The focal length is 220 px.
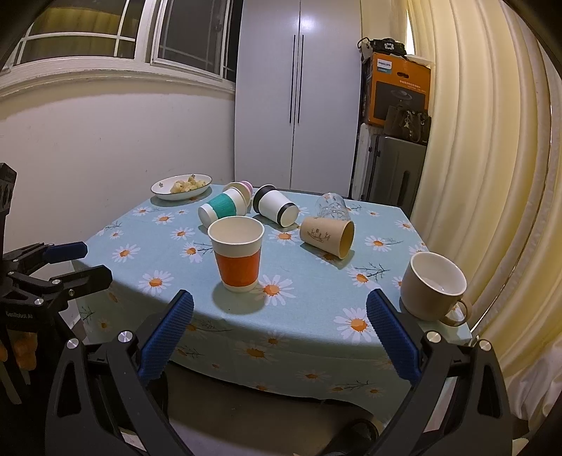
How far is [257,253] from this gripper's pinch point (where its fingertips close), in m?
0.15

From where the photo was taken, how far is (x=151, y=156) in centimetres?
86.7

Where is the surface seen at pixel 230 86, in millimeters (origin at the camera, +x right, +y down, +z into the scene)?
(-392, -1203, 1444)

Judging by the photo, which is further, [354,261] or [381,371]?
[354,261]

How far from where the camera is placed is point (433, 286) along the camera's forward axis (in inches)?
11.19

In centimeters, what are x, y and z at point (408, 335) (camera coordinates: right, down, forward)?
(5.2, 4.1, 6.7)

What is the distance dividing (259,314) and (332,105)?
1644mm

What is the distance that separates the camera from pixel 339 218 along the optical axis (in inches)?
15.98

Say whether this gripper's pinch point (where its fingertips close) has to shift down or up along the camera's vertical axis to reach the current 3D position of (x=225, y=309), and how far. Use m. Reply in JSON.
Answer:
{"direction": "down", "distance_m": 0.065}

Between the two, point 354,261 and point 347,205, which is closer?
point 354,261

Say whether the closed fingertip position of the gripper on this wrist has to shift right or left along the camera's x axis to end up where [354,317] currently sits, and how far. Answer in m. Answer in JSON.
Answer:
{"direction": "right", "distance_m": 0.101}

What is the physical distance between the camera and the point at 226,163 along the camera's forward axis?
5.649 ft

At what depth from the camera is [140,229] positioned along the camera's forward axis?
43.9 cm

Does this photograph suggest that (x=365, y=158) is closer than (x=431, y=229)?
No

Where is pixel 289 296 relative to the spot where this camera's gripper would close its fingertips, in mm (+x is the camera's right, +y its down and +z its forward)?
(14, 53, 169)

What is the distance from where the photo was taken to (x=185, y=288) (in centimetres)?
29.4

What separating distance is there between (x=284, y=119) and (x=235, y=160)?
0.56 metres

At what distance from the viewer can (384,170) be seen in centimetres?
112.2

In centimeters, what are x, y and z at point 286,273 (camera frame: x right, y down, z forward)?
(1.2, 6.4, 34.3)

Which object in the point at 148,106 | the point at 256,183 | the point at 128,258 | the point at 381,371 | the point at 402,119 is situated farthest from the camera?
the point at 256,183

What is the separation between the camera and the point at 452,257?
866 mm

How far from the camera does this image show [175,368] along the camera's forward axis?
52.9 centimetres

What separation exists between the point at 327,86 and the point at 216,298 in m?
1.68

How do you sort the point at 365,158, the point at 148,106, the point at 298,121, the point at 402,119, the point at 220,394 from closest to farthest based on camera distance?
the point at 220,394 → the point at 148,106 → the point at 402,119 → the point at 365,158 → the point at 298,121

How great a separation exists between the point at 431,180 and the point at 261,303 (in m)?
1.22

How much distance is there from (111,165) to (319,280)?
33.95 inches

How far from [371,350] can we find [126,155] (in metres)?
1.02
